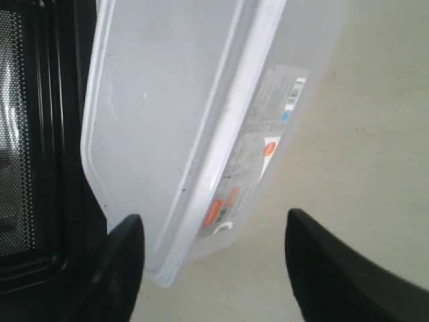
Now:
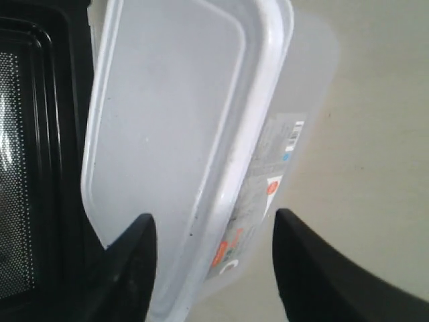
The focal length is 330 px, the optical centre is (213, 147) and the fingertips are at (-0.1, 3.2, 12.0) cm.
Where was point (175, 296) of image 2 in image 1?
[167, 251]
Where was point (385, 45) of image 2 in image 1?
out of view
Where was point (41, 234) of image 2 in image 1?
[42, 202]
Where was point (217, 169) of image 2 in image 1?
[212, 123]
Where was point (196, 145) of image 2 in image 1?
[192, 99]
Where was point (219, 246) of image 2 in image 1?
[212, 204]
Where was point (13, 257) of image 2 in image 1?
[15, 224]
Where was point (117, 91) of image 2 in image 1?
[117, 47]
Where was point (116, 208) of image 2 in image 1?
[114, 168]
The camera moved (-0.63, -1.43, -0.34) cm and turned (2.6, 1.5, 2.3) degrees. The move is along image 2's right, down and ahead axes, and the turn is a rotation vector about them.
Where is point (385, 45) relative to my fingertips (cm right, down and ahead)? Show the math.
In image 1: out of view, so can't triangulate
Depth by eye ~ 14.3 cm
Right of the camera = (x - centre x) * depth / focal length = (385 - 213) * 14.3 / 330 = 7.5 cm
Down from the camera = (y - centre y) * depth / focal length = (45 - 147) * 14.3 / 330 = -4.4 cm
Offset = (right, down, depth) - fingertips = (7.5, -4.4, 14.3) - (-0.1, 3.2, 12.0) = (7.6, -7.6, 2.3) cm
Between the fingers? no
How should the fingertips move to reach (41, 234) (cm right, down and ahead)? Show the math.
In image 1: (42, 202)
Lens distortion: small
Without the rotation = (42, 202) rotated by (-2.6, -1.5, -2.3) degrees = (32, 226)
Shift in x = 32 - 41 = -9 px, too small to triangulate
Depth by eye ~ 30.5 cm
Right of the camera ~ -15.7 cm
Down from the camera ~ 8.0 cm
Offset = (right, down, depth) - fingertips = (-15.7, 8.0, 30.5) - (-0.1, 3.2, 12.0) = (-15.6, 4.8, 18.5) cm
Between the fingers? no
